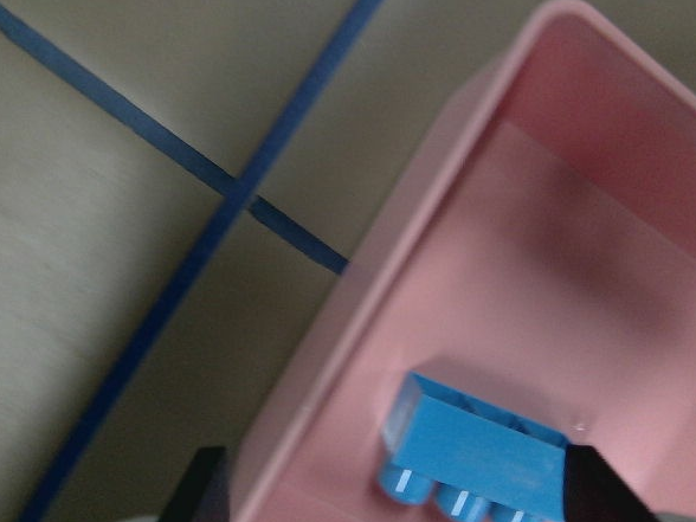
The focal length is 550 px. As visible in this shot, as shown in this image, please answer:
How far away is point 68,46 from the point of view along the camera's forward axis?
0.243 m

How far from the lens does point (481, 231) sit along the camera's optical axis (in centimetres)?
28.0

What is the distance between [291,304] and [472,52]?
0.502 feet

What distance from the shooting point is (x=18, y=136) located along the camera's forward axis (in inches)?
9.69

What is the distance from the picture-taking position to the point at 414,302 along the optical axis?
28.1 centimetres

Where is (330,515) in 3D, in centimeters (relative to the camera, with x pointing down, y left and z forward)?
(13.5, 0.9, 29.2)

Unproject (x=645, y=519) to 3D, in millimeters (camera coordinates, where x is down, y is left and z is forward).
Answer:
(52, -60, 110)

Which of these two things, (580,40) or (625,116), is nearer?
(580,40)

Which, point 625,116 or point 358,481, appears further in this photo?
point 358,481

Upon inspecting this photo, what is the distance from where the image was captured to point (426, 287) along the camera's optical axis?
0.281 m

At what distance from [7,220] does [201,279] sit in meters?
0.090

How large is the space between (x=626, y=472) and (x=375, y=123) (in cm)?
24.6

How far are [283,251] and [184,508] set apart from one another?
16.4 centimetres

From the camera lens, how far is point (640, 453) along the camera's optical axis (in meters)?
0.316

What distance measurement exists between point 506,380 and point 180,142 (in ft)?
0.676

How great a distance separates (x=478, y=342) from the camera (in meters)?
0.290

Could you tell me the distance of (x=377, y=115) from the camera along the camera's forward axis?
0.266 meters

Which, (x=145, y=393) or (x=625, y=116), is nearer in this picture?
(x=625, y=116)

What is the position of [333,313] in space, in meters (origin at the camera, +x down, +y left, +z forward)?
(0.024, 0.007, 0.256)

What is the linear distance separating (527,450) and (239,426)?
0.143m

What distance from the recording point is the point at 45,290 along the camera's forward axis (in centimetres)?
25.9

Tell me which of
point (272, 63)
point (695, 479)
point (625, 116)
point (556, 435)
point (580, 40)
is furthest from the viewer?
point (695, 479)

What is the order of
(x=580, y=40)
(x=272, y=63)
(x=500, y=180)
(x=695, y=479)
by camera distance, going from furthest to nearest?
(x=695, y=479) > (x=500, y=180) > (x=272, y=63) > (x=580, y=40)
